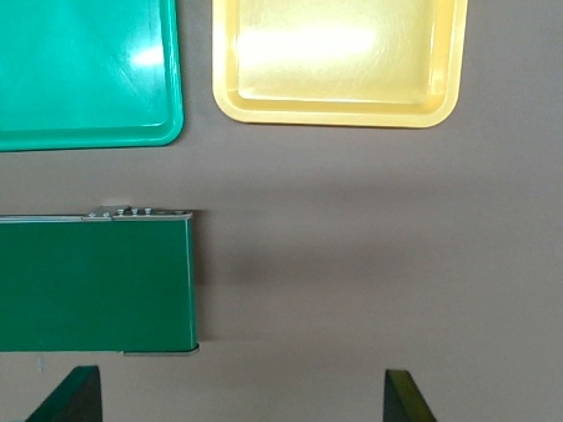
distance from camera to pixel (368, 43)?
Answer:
About 532 mm
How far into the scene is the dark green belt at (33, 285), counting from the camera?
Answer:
About 517 mm
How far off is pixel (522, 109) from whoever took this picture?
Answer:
About 548 mm
